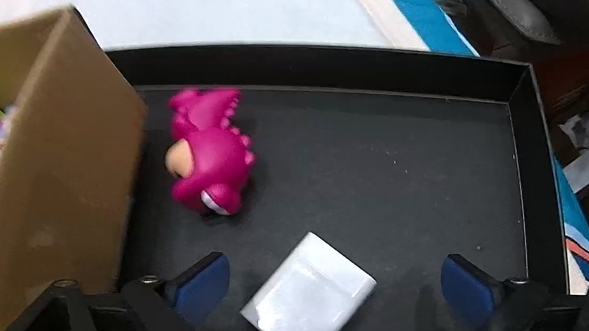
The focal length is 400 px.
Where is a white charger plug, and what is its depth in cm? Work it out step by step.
Pixel: (308, 306)
Edges: (275, 270), (343, 328)
Apparent size = √((343 - 275)² + (328 - 270)²) = 89 px
Real size ≈ 3.6 cm
Distance = focal length × real size / apparent size = 400 × 3.6 / 89 = 16.2 cm
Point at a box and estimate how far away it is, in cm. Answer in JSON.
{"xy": [54, 158], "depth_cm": 12.0}
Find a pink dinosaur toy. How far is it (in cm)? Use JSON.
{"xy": [213, 158], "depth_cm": 16.8}
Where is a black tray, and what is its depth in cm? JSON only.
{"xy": [531, 142], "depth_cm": 18.5}
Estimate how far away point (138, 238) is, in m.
0.181
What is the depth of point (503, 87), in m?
0.205
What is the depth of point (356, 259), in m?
0.178
